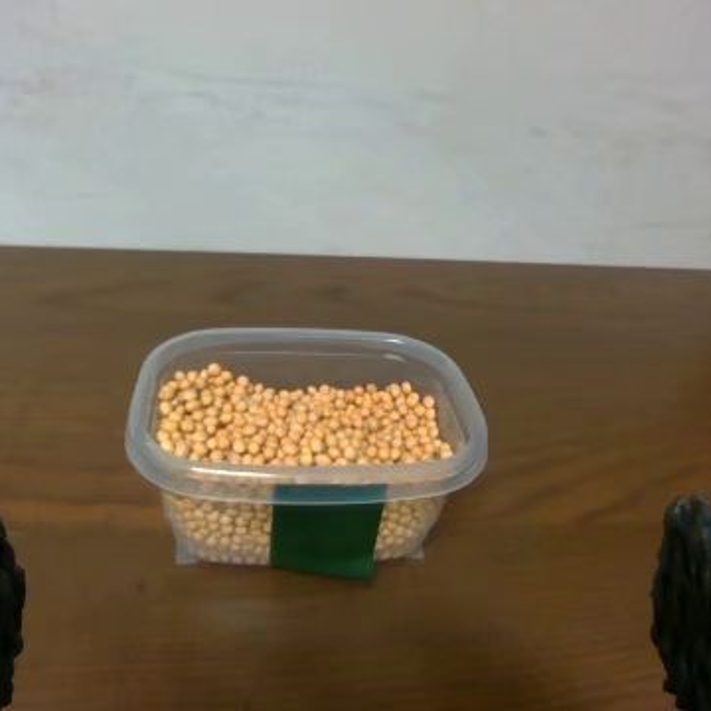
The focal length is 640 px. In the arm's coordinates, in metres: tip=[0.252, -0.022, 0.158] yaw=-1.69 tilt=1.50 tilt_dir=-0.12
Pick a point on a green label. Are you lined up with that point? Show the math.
Green label: at (330, 538)
Going straight down, the gripper lands: below the picture
Gap right in the picture: about 0.010 m
Gap up in the picture: about 0.140 m
Picture right, in the arm's axes = (cos(yaw), sin(yaw)) = (cos(-1.69), sin(-1.69)) = (-0.119, -0.993)
Picture up, in the arm's axes = (-sin(yaw), cos(yaw)) = (0.993, -0.119)
Move = gap right * picture right + gap up * picture up = 0.010 * (-0.119, -0.993) + 0.140 * (0.993, -0.119) = (0.138, -0.027) m
Target = tip + move = (0.252, -0.022) + (0.138, -0.027) = (0.390, -0.049) m
Distance to move = sqrt(0.138^2 + (-0.027)^2) = 0.141 m
Lined up (within 0.02 m)? 0.141 >= 0.02, so no
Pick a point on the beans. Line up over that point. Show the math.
Beans: at (299, 419)
Going straight down, the gripper lands: below the picture
Gap right in the picture: about -0.007 m
Gap up in the picture: about 0.184 m
Picture right, in the arm's axes = (cos(yaw), sin(yaw)) = (cos(-1.69), sin(-1.69)) = (-0.119, -0.993)
Picture up, in the arm's axes = (-sin(yaw), cos(yaw)) = (0.993, -0.119)
Move = gap right * picture right + gap up * picture up = -0.007 * (-0.119, -0.993) + 0.184 * (0.993, -0.119) = (0.184, -0.015) m
Target = tip + move = (0.252, -0.022) + (0.184, -0.015) = (0.436, -0.037) m
Distance to move = sqrt(0.184^2 + (-0.015)^2) = 0.185 m
Already lined up (within 0.02 m)? 0.185 >= 0.02, so no
